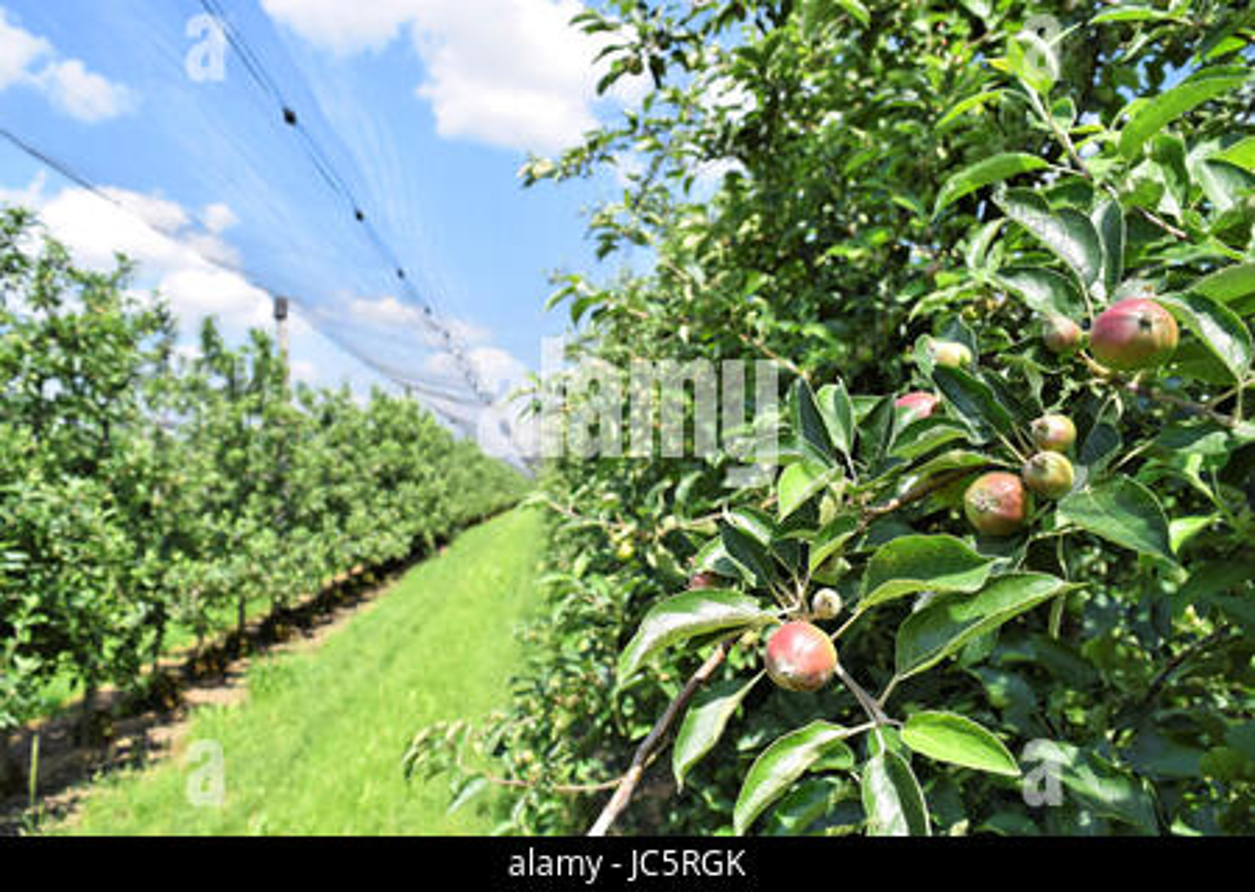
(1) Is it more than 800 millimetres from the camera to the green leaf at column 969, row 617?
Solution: No
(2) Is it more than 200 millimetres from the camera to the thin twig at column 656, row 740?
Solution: Yes
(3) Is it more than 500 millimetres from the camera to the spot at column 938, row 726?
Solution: No
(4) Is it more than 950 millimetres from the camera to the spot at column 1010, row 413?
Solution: No
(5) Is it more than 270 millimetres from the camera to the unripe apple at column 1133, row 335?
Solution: Yes
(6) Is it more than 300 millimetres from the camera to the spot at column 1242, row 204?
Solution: Yes
